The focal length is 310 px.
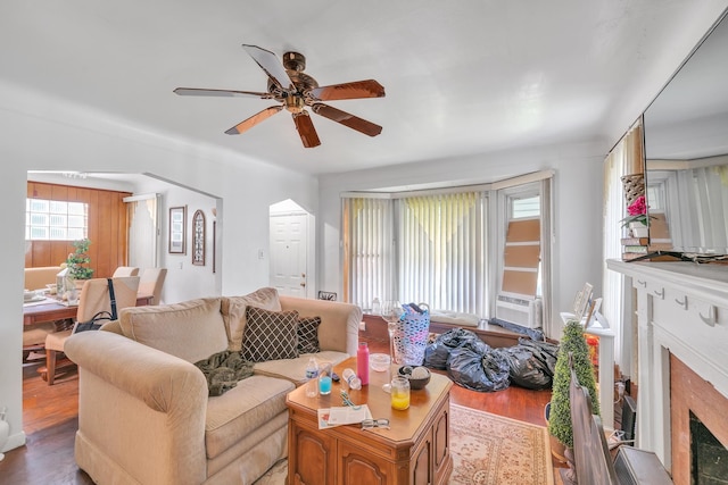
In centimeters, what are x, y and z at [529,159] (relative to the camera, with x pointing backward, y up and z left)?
(-358, 94, -188)

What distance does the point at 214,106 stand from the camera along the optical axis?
2.48 meters

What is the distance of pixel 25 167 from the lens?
2277 millimetres

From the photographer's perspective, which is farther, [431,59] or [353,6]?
[431,59]

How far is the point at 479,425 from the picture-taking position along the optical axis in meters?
2.44

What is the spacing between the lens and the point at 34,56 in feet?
5.97

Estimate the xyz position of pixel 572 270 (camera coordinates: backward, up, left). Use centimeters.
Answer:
(-333, -30, -221)

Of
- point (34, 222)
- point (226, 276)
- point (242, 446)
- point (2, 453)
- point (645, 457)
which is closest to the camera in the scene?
point (645, 457)

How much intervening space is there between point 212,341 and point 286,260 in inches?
118

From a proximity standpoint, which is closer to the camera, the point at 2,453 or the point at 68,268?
the point at 2,453

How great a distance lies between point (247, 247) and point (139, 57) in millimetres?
2435

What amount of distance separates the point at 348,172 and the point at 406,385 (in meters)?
3.68

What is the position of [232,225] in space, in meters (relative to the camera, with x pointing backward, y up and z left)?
(-3.80, 0.21, 1.59)

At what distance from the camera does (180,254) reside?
5188mm

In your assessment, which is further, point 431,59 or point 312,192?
point 312,192

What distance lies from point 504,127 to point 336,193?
106 inches

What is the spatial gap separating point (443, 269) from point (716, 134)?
3.62 m

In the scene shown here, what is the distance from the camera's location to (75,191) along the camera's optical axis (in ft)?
17.1

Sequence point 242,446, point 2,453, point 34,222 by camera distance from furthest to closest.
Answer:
point 34,222
point 2,453
point 242,446

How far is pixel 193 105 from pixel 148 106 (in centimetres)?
36

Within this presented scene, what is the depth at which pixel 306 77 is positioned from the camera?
1720 millimetres

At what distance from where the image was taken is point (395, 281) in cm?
493

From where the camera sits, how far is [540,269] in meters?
3.64
